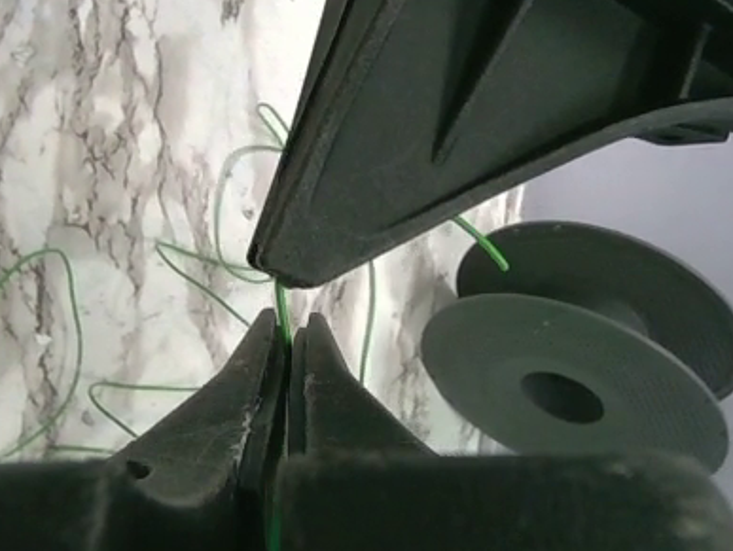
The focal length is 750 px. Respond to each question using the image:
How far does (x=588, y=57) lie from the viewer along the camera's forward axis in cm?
14.3

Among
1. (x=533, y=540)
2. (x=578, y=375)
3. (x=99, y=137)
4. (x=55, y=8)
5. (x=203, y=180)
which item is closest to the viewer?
(x=533, y=540)

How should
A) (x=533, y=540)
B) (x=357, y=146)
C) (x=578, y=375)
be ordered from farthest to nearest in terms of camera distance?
(x=578, y=375) → (x=357, y=146) → (x=533, y=540)

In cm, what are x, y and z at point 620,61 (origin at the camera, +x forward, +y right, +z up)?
(14.6, 5.0, 4.2)

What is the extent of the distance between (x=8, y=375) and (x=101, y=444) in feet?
0.192

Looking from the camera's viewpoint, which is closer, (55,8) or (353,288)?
(55,8)

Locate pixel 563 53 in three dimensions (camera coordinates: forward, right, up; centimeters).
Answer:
(14.1, 3.7, 4.2)

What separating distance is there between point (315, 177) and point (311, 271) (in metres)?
0.017

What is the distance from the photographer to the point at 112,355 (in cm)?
34.7

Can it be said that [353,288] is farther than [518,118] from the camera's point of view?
Yes

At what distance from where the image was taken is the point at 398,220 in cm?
13.5

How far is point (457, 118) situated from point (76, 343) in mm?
255

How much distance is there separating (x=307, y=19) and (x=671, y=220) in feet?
1.103

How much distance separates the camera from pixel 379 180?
0.433 feet

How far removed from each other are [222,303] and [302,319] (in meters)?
0.064

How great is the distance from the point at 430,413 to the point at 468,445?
66mm

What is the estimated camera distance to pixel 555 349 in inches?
18.02

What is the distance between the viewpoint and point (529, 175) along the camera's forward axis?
0.465ft

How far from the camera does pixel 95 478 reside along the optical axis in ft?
0.116

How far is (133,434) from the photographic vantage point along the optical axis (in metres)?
0.359

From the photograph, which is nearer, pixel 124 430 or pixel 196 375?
pixel 124 430

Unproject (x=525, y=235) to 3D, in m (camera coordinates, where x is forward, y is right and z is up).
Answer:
(0.490, 0.103, 0.026)

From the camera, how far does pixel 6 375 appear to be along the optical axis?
0.308 metres
